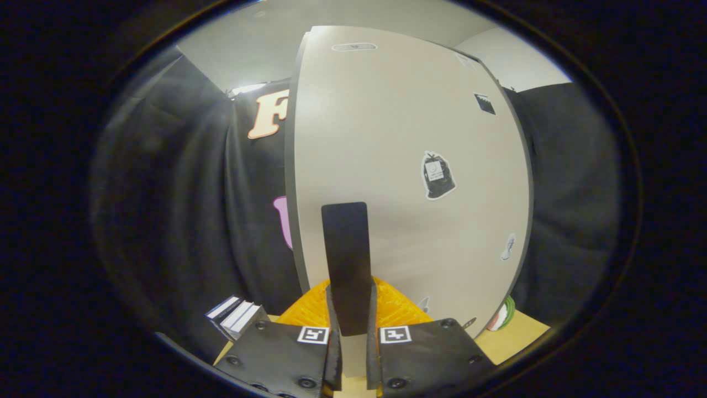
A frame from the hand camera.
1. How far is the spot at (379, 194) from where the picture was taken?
About 5.7 inches.
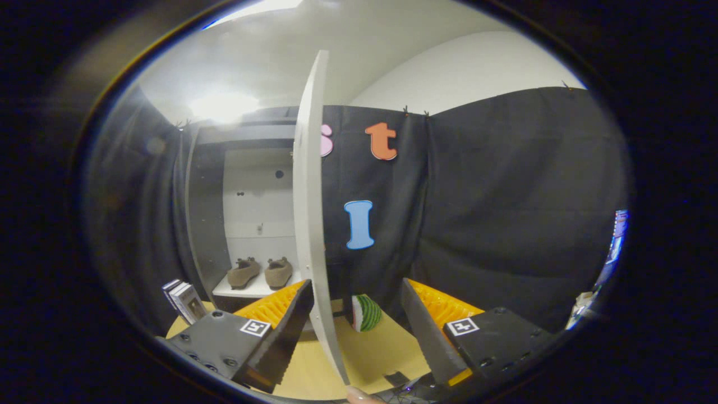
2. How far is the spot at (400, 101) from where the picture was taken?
About 52.9 inches.
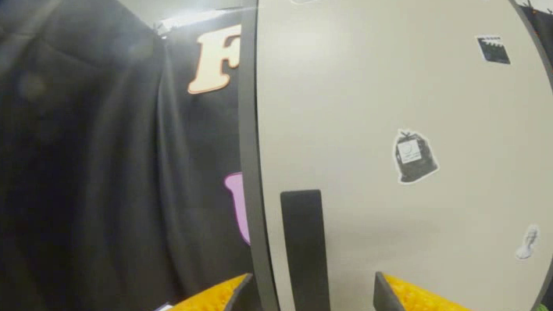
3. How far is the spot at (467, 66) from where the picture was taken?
About 7.0 inches.
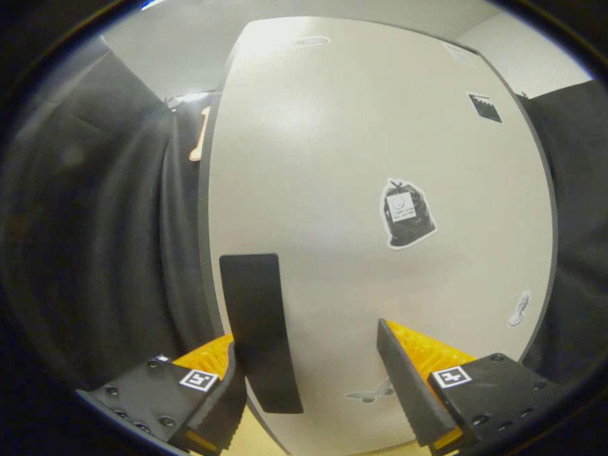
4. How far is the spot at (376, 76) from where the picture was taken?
About 5.5 inches.
